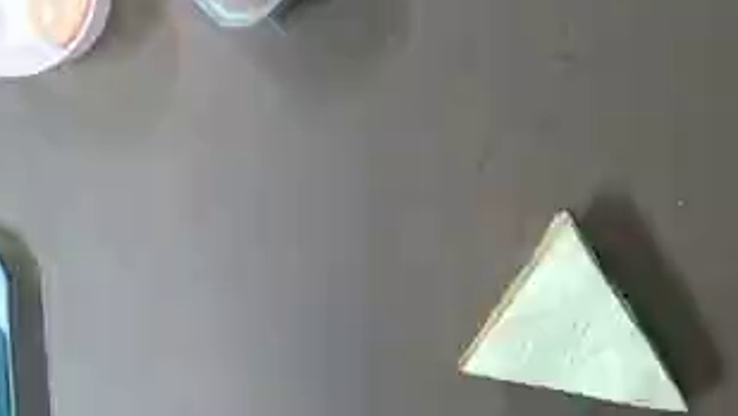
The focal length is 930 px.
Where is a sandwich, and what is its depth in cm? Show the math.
Pixel: (567, 328)
Opposite edges: (510, 288), (685, 404)
Size in pixels = √((685 − 510)² + (404 − 288)²) = 210 px
Physical size ≈ 13.4 cm
Depth = focal length × physical size ÷ size in pixels = 930 × 13.4 ÷ 210 = 59.3 cm
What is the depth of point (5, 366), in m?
0.646
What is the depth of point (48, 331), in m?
0.648
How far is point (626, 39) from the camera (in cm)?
59.4
